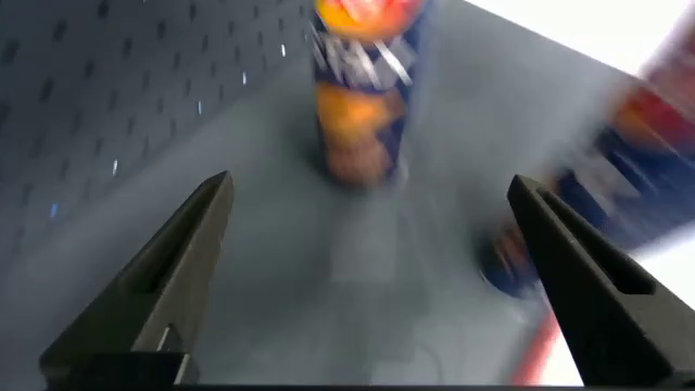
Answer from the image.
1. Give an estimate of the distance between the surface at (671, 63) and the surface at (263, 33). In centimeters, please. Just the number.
29.0
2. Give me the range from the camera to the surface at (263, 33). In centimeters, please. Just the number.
31.4
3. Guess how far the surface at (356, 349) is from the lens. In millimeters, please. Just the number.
214
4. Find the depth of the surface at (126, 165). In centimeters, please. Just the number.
28.5
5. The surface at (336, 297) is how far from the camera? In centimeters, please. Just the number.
23.0
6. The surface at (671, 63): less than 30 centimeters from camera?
yes
